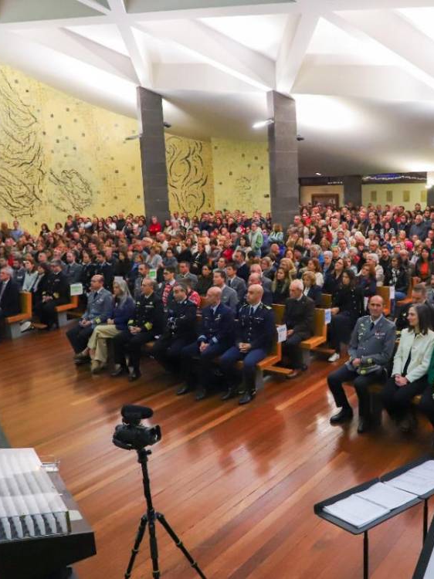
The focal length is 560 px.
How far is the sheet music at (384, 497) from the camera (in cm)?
227.7
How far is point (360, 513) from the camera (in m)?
2.160
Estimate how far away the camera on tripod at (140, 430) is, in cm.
245.9
